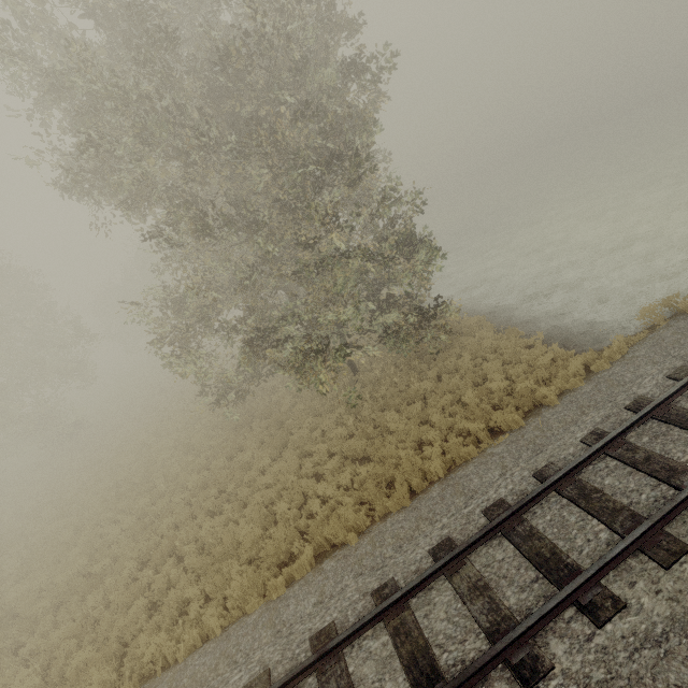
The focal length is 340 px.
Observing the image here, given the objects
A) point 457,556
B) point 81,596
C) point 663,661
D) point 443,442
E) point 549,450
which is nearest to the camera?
point 663,661

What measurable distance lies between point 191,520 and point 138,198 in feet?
35.8

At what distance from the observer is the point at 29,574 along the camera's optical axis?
14000mm

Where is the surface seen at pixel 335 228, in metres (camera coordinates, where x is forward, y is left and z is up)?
(9.66, 0.23, 3.24)

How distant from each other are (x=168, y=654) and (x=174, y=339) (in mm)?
9683

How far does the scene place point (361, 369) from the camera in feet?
53.9

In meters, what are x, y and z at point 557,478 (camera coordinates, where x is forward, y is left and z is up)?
(6.98, -4.33, -2.74)

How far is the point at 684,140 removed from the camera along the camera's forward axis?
3103 cm

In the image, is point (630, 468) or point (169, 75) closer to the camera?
point (630, 468)

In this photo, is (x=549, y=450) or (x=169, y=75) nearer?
(x=549, y=450)

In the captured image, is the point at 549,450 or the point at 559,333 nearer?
the point at 549,450

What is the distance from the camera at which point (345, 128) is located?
9.49m

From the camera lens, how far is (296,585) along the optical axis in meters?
8.00

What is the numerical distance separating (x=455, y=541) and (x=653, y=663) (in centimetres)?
307

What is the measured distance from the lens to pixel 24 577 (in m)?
13.9

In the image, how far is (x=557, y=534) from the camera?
20.6 feet

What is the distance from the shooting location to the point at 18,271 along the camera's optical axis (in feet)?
85.4

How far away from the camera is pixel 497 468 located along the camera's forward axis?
8273 millimetres

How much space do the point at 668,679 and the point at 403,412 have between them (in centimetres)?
852

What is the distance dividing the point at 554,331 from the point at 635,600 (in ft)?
32.6

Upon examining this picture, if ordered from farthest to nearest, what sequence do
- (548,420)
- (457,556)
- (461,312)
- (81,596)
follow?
(461,312), (81,596), (548,420), (457,556)

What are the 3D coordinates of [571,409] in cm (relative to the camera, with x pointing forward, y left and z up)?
(886, -586, -167)
